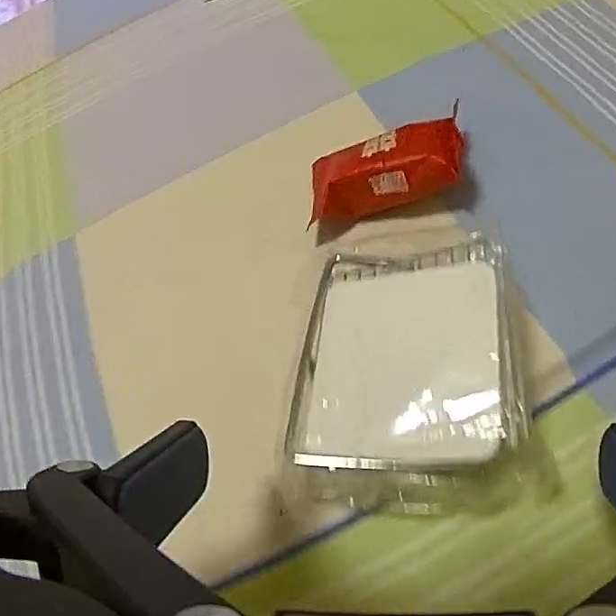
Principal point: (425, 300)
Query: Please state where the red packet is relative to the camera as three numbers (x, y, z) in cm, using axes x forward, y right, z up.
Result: (23.4, 0.1, 3.7)
